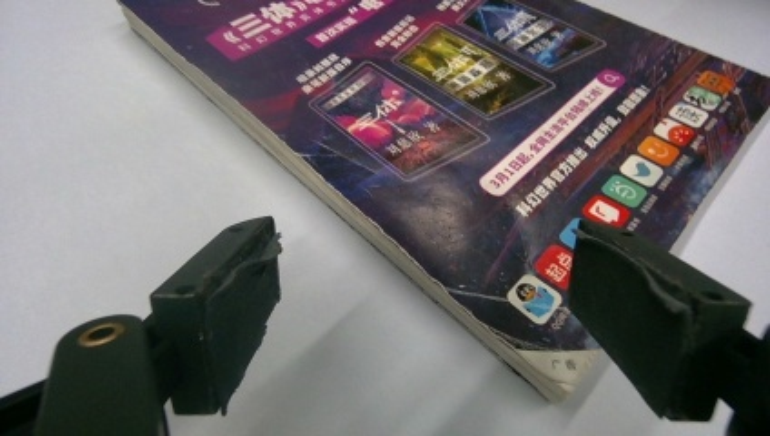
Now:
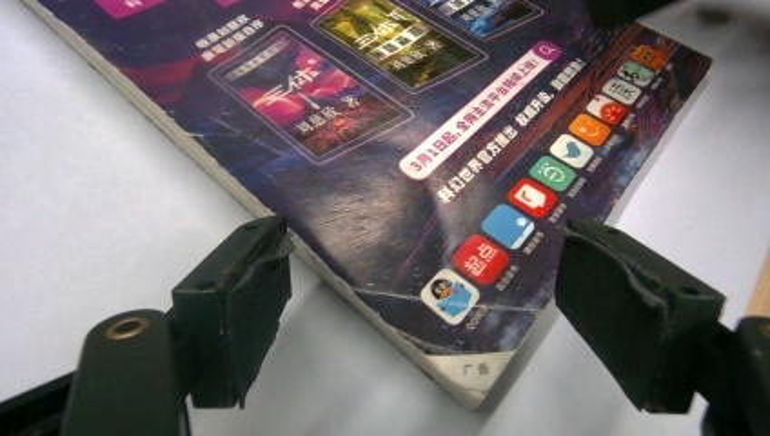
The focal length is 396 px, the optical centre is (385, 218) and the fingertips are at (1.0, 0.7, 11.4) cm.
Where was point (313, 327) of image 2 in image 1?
[406, 323]
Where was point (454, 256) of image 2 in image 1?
[535, 264]
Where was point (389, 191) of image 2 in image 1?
[472, 205]
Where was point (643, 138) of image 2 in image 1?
[714, 159]
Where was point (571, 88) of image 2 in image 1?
[637, 112]
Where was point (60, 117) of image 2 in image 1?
[187, 141]
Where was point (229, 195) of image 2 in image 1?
[328, 207]
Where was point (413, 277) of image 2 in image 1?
[499, 280]
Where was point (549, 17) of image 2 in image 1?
[611, 48]
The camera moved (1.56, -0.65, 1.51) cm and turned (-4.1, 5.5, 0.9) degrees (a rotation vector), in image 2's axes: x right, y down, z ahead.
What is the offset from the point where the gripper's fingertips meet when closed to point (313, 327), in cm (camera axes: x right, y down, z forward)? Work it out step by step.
Same point in image 1: (406, 323)
Lens distortion: small
Without the rotation = (406, 323) rotated by (4.1, -5.5, -0.9) degrees = (369, 293)
Parallax in x = 369 − 313 = 56 px
Pixels from centre = 369 − 385 = -16 px
Depth = (focal length × move right − pixels from centre × move ahead) / parallax = (396 × 1.56 − (-16) × 1.51) / 56 = (617.76 − (-24.16)) / 56 = 641.92 / 56 = 11.5 cm
Right of the camera = (x − centre x) × depth / focal length = (313 − 385) × 11.5 / 396 = -2.1 cm
Down from the camera = (y − centre y) × depth / focal length = (327 − 218) × 11.5 / 396 = 3.2 cm
From the fingertips = (right, down, depth) − fingertips = (-2.1, 3.2, 11.5) − (1.0, 0.7, 11.4) = (-3.1, 2.5, 0.1) cm
Is that point where the fingertips would close? no
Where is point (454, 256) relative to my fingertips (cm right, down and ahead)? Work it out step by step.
Same point in image 1: (535, 264)
Lens distortion: small
Without the rotation = (535, 264) rotated by (4.1, -5.5, -0.9) degrees = (493, 233)
Parallax in x = 493 − 454 = 39 px
Pixels from centre = 493 − 385 = 108 px
Depth = (focal length × move right − pixels from centre × move ahead) / parallax = (396 × 1.56 − 108 × 1.51) / 39 = (617.76 − 163.08) / 39 = 454.68 / 39 = 11.7 cm
Right of the camera = (x − centre x) × depth / focal length = (454 − 385) × 11.7 / 396 = 2.0 cm
Down from the camera = (y − centre y) × depth / focal length = (256 − 218) × 11.7 / 396 = 1.1 cm
From the fingertips = (right, down, depth) − fingertips = (2.0, 1.1, 11.7) − (1.0, 0.7, 11.4) = (1.0, 0.4, 0.3) cm
Is that point where the fingertips would close? yes
